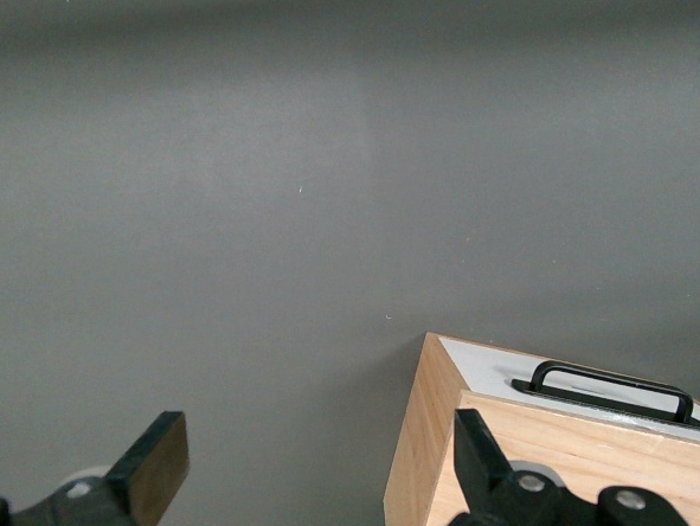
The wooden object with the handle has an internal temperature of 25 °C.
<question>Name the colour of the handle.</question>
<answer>Black</answer>
<question>Can you tell how far the handle at [615, 379] is from the camera?</question>
<answer>45.1 cm</answer>
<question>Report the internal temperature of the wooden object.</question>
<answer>The wooden object's internal temperature is 25 °C.</answer>
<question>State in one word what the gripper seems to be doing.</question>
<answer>Reaching</answer>
<question>distance from camera to the box at [562, 451]?</question>
<answer>41.5 cm</answer>
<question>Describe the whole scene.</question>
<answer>A light wooden box-like object with a white panel and a black handle sits at the lower right on a plain grey surface. Two dark gripper fingers come into view from the bottom, one at the left and one in front of the wooden object. The rest of the surface is mostly empty, with a few tiny specks.</answer>
